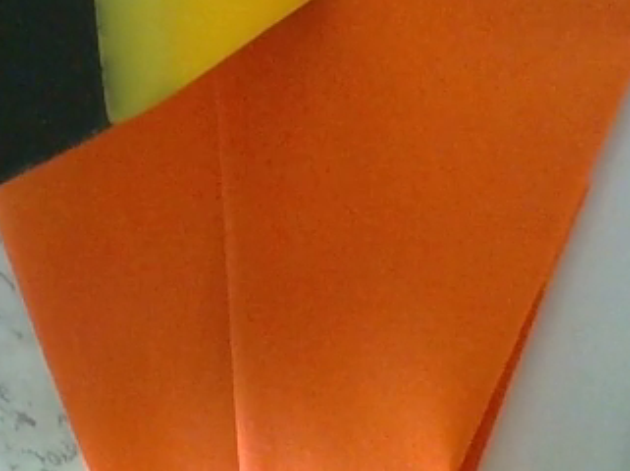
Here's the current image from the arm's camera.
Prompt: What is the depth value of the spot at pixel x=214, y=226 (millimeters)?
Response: 92

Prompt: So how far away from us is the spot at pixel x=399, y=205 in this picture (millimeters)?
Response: 81

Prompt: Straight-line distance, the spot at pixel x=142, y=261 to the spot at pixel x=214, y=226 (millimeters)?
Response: 12

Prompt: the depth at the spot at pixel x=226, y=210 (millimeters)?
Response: 91

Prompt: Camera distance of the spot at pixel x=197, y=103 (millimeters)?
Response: 94

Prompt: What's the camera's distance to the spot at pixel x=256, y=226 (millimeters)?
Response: 89

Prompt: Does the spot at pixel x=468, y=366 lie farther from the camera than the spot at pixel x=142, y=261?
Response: No

